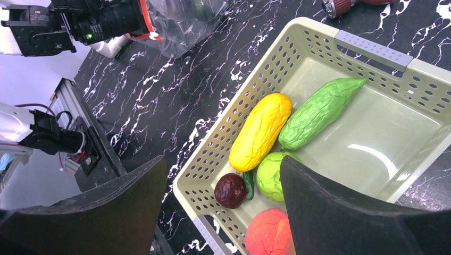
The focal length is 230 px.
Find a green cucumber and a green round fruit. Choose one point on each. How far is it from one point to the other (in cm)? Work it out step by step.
Green cucumber: pixel (324, 105), depth ~ 28.8 cm
Green round fruit: pixel (268, 171), depth ~ 28.4 cm
Offset in the image plane ~ 10.8 cm
Depth offset = 28.8 - 28.4 = 0.4 cm
Distance = sqrt(offset in the image plane**2 + depth offset**2) = sqrt(10.8**2 + 0.4**2) = 10.8 cm
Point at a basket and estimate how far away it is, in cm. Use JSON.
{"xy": [375, 150], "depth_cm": 28.4}
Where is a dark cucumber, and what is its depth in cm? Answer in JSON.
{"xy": [248, 175], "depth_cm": 33.7}
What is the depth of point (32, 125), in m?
0.51
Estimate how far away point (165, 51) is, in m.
0.54
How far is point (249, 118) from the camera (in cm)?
31.1
